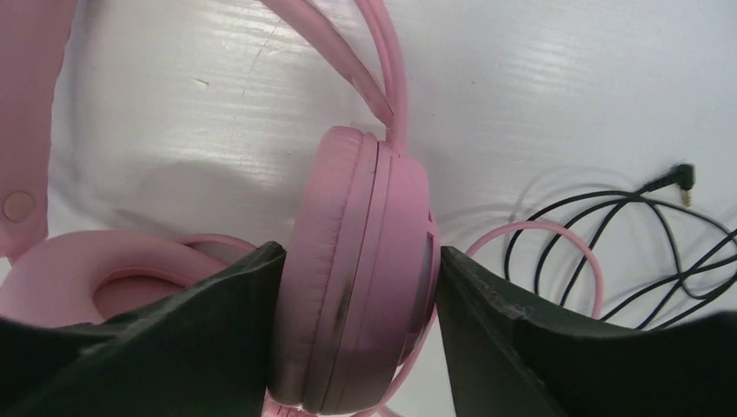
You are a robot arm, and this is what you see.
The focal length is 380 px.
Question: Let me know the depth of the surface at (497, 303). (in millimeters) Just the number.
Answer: 88

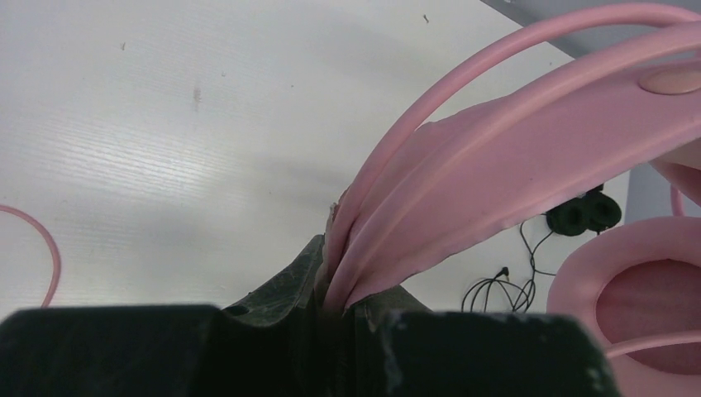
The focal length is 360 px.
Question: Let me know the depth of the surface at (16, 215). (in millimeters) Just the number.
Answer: 302

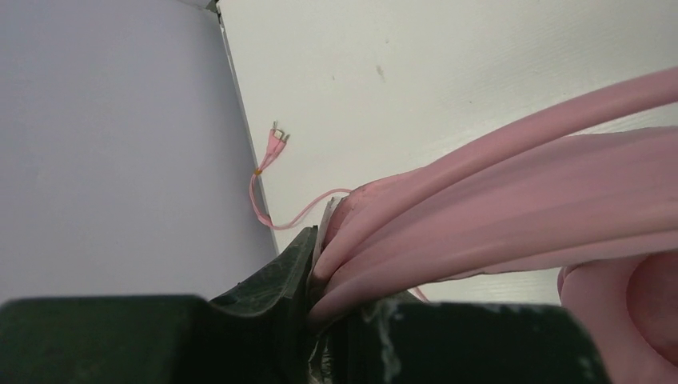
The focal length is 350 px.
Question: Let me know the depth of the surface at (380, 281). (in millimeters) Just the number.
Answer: 79

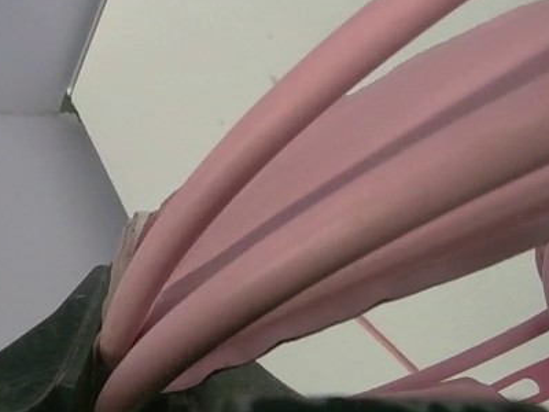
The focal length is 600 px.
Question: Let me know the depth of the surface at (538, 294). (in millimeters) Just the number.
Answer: 357

